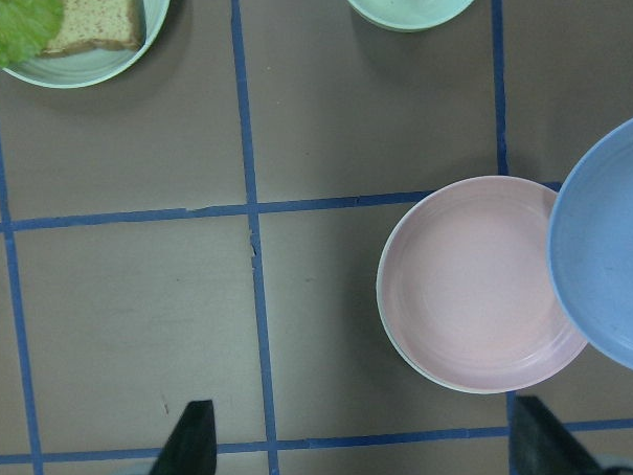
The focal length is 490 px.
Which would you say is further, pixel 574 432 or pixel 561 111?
pixel 574 432

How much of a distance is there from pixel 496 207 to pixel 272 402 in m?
0.291

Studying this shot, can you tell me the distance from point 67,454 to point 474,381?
0.421 meters

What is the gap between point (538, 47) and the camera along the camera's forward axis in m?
0.449

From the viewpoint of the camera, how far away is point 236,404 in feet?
1.637

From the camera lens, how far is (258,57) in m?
0.459

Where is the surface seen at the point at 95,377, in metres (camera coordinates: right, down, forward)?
(-0.224, 0.142, 0.503)

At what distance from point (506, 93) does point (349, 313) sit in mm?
258

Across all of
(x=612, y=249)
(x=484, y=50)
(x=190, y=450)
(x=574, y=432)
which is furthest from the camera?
(x=574, y=432)

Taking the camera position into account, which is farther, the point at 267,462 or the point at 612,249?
the point at 267,462

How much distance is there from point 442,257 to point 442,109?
141 mm

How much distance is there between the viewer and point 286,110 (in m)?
0.464

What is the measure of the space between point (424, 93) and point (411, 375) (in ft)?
0.902

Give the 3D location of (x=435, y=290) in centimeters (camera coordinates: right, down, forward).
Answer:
(11.4, 5.1, 46.7)

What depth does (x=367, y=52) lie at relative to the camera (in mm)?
456

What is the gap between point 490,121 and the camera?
1.504 ft

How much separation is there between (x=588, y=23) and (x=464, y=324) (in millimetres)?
305

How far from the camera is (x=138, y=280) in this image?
48.9 centimetres

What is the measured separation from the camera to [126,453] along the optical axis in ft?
1.674

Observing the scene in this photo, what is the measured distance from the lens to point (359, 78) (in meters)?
0.459

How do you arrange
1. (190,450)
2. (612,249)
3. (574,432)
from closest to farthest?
(190,450) < (612,249) < (574,432)

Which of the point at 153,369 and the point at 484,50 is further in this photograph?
the point at 153,369

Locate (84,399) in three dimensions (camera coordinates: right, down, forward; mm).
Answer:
(-237, 165, 506)
